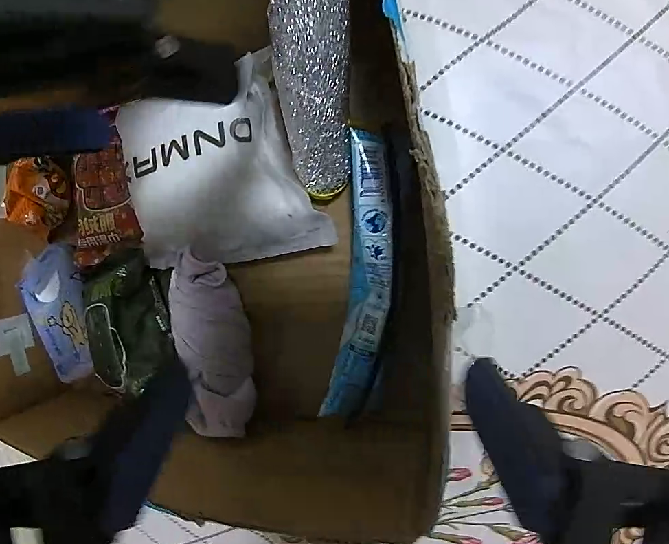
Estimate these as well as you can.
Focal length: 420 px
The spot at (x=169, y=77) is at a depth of 0.085 meters.
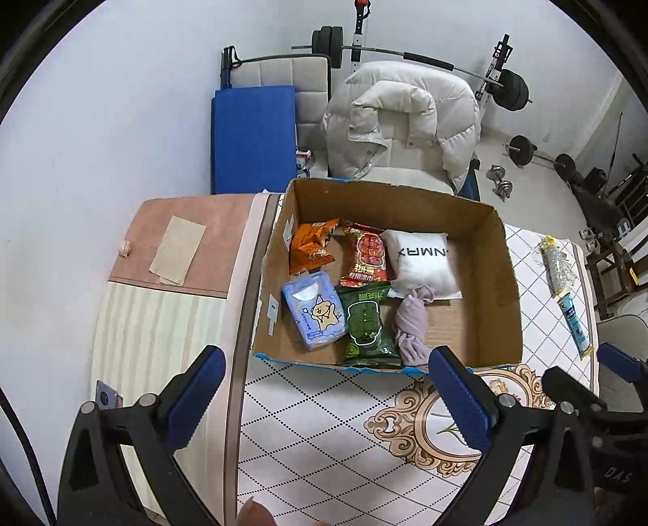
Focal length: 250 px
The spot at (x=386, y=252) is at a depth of 0.390 meters.
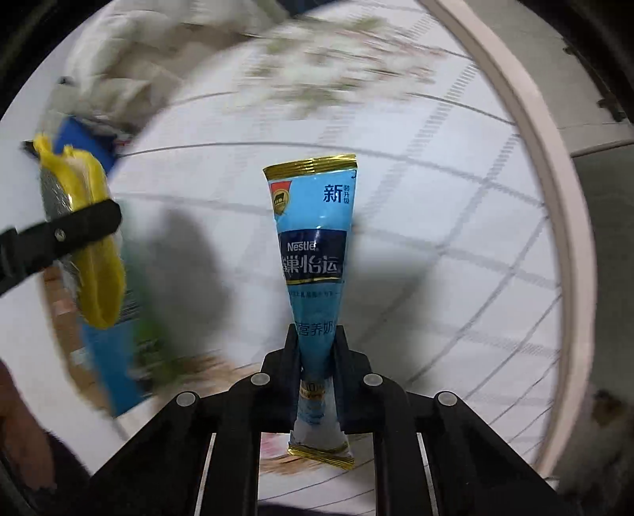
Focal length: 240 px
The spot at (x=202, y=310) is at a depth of 0.235 meters.
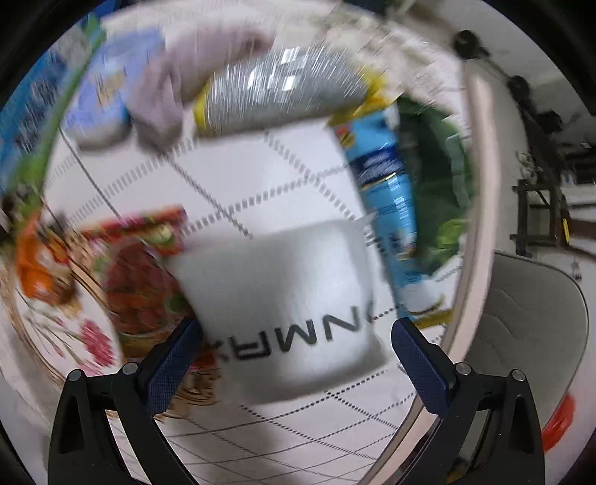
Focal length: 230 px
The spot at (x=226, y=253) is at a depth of 0.107 meters.
